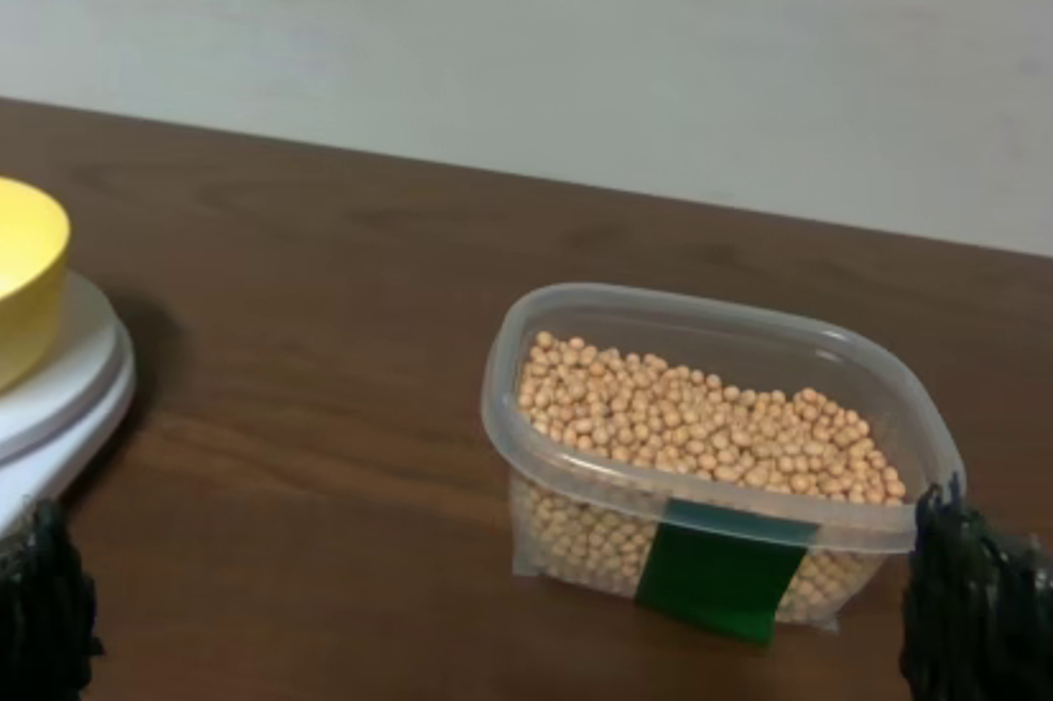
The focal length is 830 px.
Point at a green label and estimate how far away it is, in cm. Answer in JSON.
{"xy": [720, 572], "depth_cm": 26.3}
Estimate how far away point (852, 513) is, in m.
0.24
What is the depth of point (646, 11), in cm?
54.0
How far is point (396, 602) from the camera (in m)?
0.28
